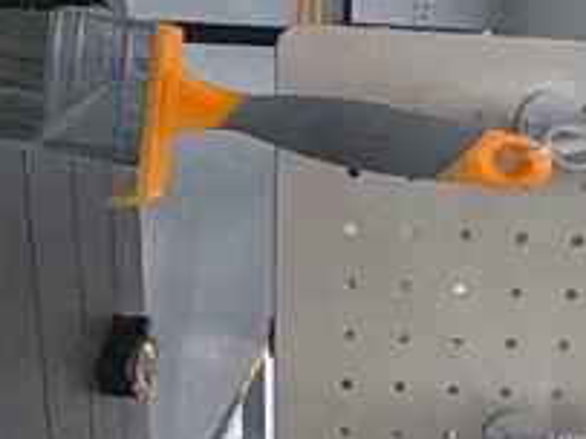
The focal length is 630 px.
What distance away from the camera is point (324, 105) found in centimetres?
21.8

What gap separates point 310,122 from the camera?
0.714ft

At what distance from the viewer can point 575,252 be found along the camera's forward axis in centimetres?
30.2

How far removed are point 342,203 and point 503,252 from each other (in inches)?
3.40

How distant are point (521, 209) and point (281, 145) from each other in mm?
142

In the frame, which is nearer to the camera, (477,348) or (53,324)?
(477,348)

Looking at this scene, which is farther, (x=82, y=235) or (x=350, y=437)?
(x=82, y=235)

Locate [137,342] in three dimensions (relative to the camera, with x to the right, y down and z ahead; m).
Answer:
(-0.181, 0.148, 0.783)

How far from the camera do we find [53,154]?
66.4 cm

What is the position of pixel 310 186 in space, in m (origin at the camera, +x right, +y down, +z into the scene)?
(0.010, -0.016, 0.318)

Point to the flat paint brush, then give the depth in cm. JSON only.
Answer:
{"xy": [365, 134], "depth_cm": 21.4}

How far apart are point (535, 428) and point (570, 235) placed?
11.1 centimetres

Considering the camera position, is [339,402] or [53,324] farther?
[53,324]

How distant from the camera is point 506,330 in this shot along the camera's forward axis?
317 millimetres

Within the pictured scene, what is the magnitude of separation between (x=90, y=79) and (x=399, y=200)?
15.2cm

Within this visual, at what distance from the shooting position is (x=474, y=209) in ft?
1.00

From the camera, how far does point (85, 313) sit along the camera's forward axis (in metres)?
0.73

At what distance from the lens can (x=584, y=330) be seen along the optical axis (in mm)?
310
